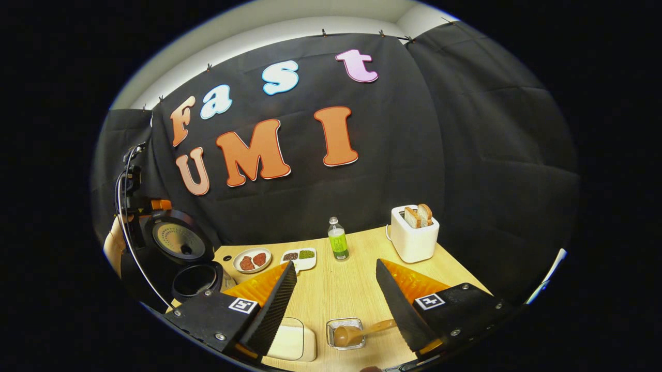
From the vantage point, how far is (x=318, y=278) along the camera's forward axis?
495 millimetres

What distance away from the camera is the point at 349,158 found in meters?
0.72

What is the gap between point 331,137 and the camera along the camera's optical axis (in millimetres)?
687

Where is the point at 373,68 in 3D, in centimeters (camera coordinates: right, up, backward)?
(20.3, 69.2, -59.3)

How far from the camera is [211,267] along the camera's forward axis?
0.38 meters

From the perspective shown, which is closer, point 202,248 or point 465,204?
point 202,248

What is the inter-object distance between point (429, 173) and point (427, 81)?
600mm

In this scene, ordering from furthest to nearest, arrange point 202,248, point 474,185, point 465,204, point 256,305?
point 465,204
point 474,185
point 202,248
point 256,305

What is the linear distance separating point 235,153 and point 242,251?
0.59 meters

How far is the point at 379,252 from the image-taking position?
566 mm

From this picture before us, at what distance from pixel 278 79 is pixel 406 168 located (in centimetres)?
79.3

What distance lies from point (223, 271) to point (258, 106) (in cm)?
78.4

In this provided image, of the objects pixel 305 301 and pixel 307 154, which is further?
pixel 307 154

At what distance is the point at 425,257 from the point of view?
1.412 feet

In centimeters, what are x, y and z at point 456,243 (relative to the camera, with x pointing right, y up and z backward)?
(68.0, -33.8, -67.8)

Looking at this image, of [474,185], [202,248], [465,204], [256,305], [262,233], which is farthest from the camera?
[262,233]

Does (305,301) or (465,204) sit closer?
(305,301)

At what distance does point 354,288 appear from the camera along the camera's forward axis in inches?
16.30

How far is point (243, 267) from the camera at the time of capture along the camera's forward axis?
582 mm

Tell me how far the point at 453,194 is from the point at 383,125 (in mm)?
534

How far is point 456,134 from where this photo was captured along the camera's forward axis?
0.59 metres

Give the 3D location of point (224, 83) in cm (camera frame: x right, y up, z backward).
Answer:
(-60.0, 66.7, -56.7)

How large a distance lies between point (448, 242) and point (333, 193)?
0.74 meters
